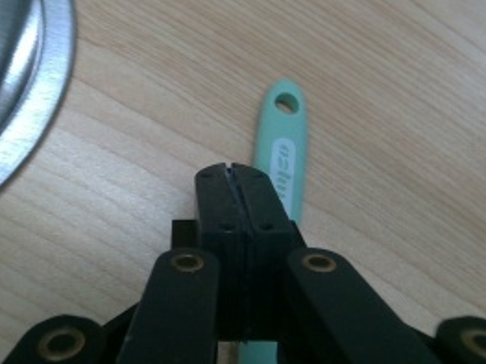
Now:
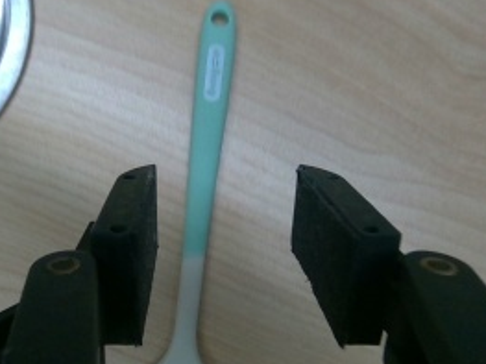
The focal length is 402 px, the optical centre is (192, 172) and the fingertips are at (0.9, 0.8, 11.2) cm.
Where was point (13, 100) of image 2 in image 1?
[15, 182]
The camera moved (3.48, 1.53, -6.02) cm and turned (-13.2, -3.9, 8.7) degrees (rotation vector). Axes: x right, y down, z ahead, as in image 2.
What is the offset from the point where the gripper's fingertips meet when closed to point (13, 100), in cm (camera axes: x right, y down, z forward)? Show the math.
Match in image 1: (15, 182)
Lens distortion: small
Without the rotation = (15, 182) rotated by (13.2, 3.9, -8.7) degrees = (41, 114)
Parallax in x = 41 - 13 = 28 px
Pixels from centre = 41 - 192 = -151 px
Depth = (focal length · move right - pixels from centre · move ahead) / parallax = (402 · 3.48 - (-151) · (-6.02)) / 28 = (1398.96 - 909.02) / 28 = 489.94 / 28 = 17.5 cm
Right of the camera = (x - centre x) · depth / focal length = (13 - 192) · 17.5 / 402 = -7.8 cm
Down from the camera = (y - centre y) · depth / focal length = (100 - 172) · 17.5 / 402 = -3.1 cm
Offset = (right, down, depth) - fingertips = (-7.8, -3.1, 17.5) - (0.9, 0.8, 11.2) = (-8.7, -3.9, 6.3) cm
Between the fingers? no
